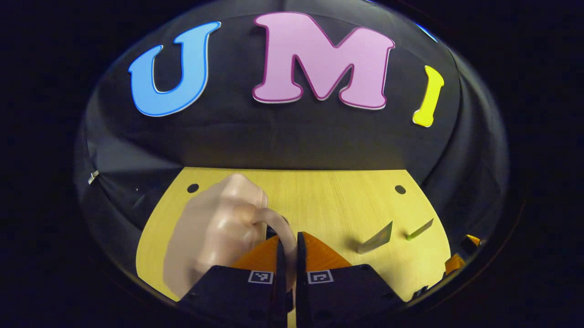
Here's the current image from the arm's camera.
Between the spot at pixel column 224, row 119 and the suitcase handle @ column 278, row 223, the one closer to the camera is the suitcase handle @ column 278, row 223.
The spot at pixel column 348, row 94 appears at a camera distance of 31.7 centimeters.
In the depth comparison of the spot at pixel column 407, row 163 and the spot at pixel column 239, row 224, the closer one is the spot at pixel column 239, row 224.
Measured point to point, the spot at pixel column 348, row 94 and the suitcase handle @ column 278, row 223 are 37.4 centimeters apart.
